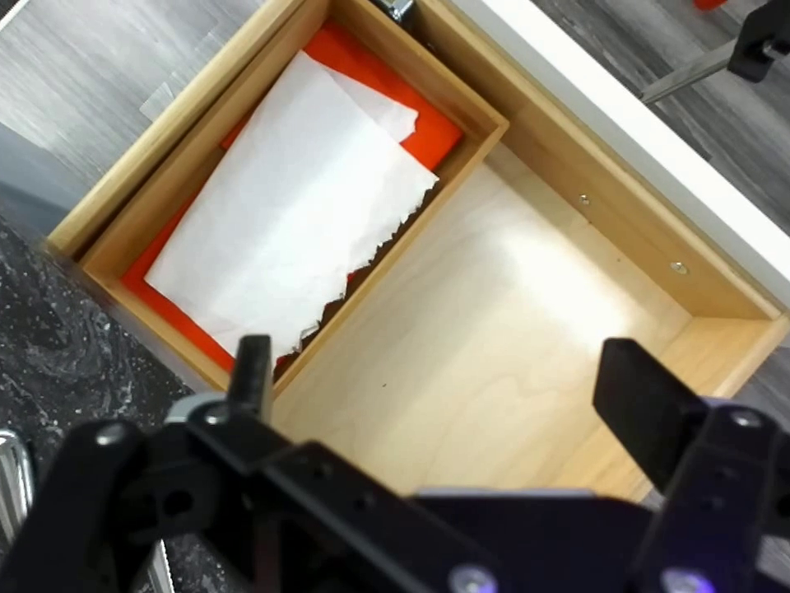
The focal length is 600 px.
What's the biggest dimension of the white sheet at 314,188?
19.1 cm
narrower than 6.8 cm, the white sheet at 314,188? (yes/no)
no
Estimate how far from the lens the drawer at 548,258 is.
45.3 cm
